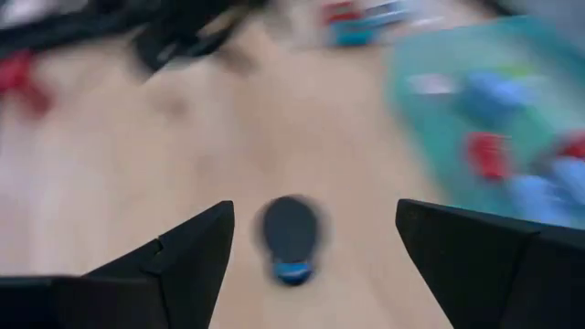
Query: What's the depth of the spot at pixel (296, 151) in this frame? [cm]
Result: About 34.7 cm.
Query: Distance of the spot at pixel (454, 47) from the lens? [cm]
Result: Its depth is about 37.0 cm.
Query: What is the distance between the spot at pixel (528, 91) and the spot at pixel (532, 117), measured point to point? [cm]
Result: ~3.2 cm
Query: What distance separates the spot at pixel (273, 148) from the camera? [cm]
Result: Maybe 35.1 cm.
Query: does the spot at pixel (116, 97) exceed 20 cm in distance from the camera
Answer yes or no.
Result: Yes
